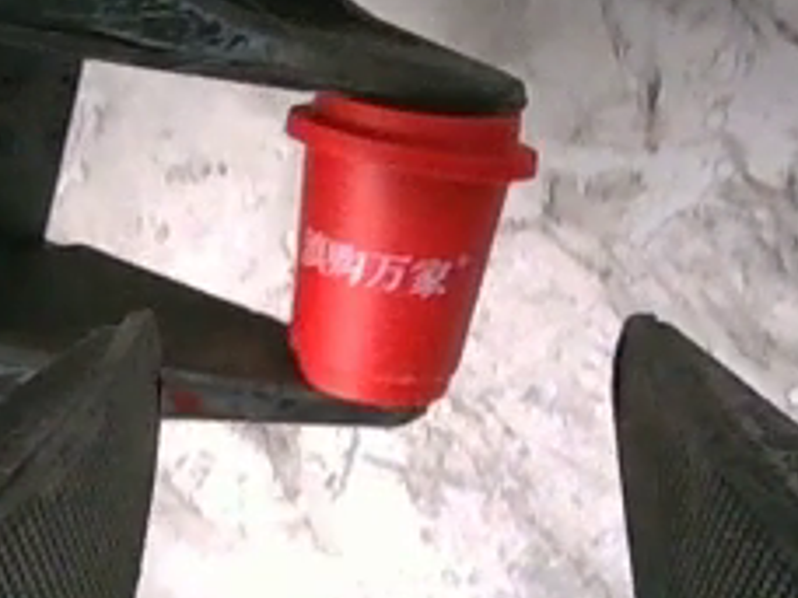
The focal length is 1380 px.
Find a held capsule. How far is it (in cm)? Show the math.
Position in the image: (397, 253)
Edges: (384, 406), (414, 111)
Apparent span = √((414 - 384)² + (406 - 111)²) = 297 px
Real span ≈ 4.3 cm
Distance = focal length × real span / apparent span = 1380 × 4.3 / 297 = 20.0 cm
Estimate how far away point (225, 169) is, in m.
0.371
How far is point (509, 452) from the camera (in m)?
0.335
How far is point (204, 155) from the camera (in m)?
0.374
